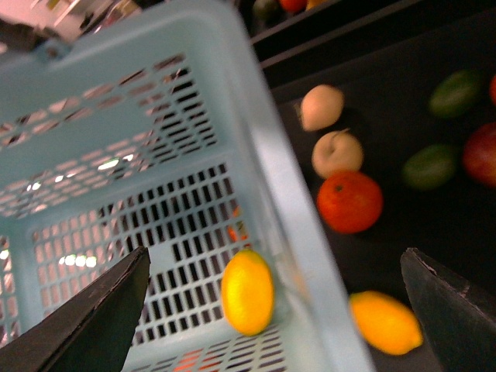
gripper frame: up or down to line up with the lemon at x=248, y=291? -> down
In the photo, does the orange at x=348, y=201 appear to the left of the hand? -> no
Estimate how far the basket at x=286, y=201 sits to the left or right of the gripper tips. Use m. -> right 0.013 meters
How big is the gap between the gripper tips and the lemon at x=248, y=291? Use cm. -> 22.8 centimeters
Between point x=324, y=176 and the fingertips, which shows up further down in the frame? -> the fingertips
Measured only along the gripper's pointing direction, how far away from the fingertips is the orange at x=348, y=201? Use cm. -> 31.3 centimeters
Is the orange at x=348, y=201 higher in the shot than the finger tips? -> yes
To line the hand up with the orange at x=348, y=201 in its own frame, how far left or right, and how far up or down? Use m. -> right 0.140 meters and down 0.176 meters
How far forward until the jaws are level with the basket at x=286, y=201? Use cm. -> 6.6 centimeters
